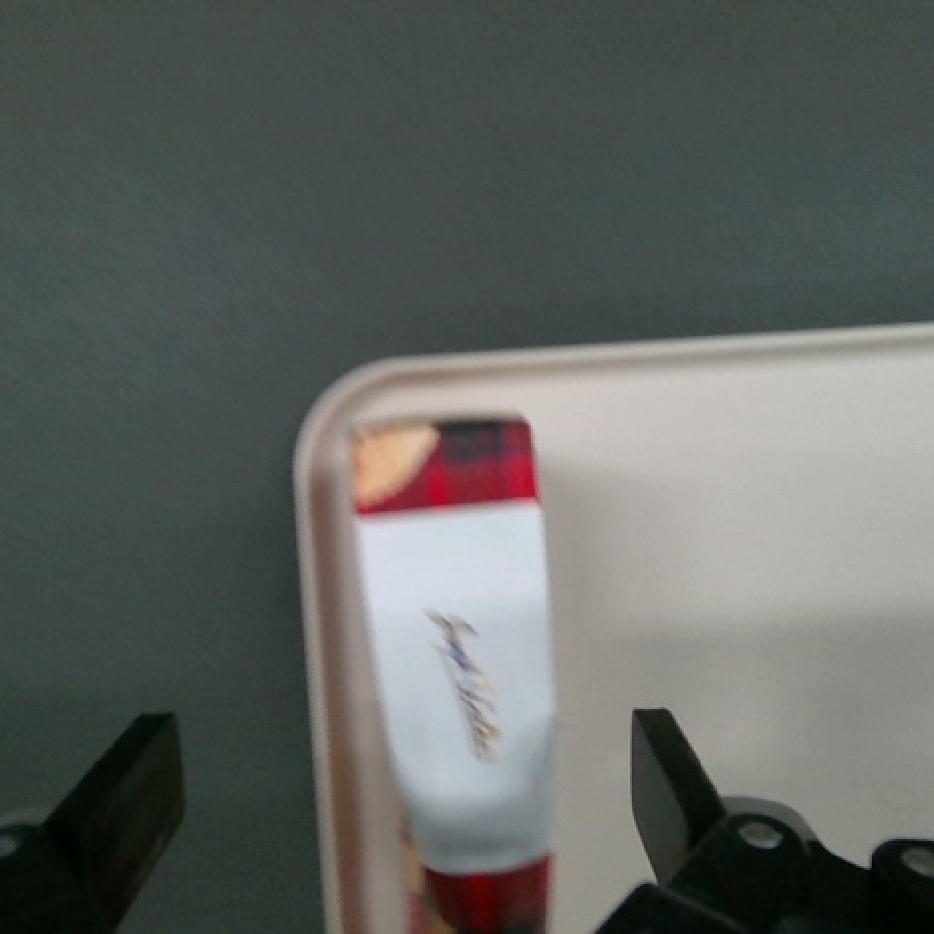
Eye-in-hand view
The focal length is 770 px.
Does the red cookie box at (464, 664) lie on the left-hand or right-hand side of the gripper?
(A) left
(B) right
(B) right

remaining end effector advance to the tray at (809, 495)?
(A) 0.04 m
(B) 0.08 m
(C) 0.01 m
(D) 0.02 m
(B) 0.08 m

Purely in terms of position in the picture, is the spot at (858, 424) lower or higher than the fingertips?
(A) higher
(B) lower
(A) higher

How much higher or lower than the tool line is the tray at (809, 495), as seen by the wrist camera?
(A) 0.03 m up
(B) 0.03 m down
(A) 0.03 m up

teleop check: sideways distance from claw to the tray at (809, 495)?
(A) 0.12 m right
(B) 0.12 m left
(A) 0.12 m right

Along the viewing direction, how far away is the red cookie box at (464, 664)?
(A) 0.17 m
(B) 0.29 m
(A) 0.17 m

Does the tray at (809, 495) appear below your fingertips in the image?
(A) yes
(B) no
(B) no

